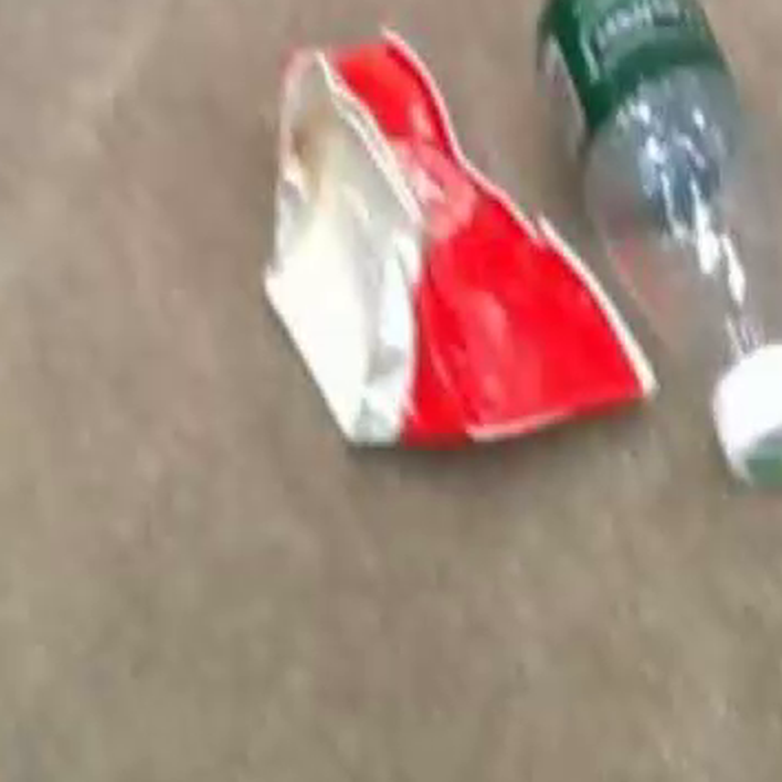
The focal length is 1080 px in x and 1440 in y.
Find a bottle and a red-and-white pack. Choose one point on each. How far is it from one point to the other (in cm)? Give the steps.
Bottle: at (630, 58), depth ≈ 35.0 cm
Red-and-white pack: at (447, 319), depth ≈ 33.9 cm
Gap across the image ≈ 8.8 cm
Depth gap = 35.0 − 33.9 = 1.1 cm
Distance = √(gap across the image² + depth gap²) = √(8.8² + 1.1²) = 8.9 cm
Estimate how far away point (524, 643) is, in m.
0.320
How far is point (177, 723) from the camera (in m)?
0.321
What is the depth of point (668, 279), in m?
0.336
